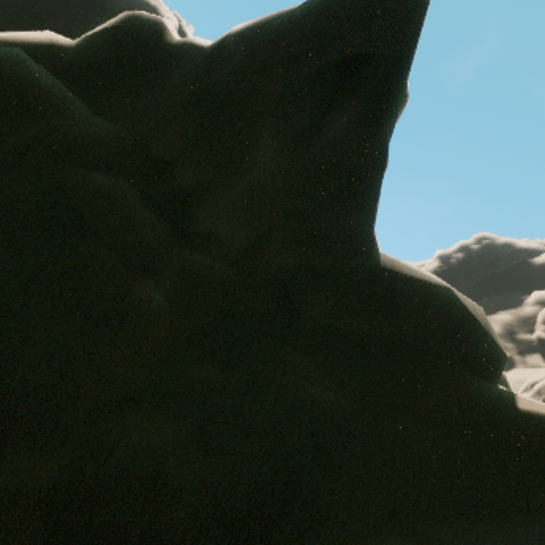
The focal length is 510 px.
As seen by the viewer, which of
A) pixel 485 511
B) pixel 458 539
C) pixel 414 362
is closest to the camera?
pixel 485 511

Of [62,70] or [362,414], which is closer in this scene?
[362,414]

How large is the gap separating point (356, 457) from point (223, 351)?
1.37 meters

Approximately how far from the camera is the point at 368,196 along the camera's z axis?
14.9 ft

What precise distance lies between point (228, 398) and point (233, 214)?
6.62 ft

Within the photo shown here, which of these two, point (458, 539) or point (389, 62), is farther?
point (389, 62)

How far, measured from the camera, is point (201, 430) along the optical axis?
3.70m

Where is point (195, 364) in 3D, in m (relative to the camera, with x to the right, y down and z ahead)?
(-0.58, 0.71, 3.95)

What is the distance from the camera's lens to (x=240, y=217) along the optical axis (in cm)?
513

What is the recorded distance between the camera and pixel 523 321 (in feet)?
229

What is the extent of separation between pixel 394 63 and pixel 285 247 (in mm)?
1918

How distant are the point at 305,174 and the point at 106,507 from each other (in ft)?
10.3

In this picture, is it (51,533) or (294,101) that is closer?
(51,533)

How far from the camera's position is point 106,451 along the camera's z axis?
348cm

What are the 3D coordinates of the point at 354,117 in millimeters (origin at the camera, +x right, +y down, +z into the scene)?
(747, -1374, 4491)

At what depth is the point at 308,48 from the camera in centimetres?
472

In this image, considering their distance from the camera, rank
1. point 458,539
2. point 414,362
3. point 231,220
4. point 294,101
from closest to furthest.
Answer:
point 458,539 < point 414,362 < point 294,101 < point 231,220

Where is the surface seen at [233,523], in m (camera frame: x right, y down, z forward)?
(-0.26, 1.71, 3.42)

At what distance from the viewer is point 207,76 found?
5.19 m

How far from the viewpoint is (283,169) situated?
15.9 ft

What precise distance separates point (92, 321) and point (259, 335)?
1340mm

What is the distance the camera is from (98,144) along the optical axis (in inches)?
183

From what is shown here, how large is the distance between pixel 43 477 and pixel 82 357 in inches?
33.0
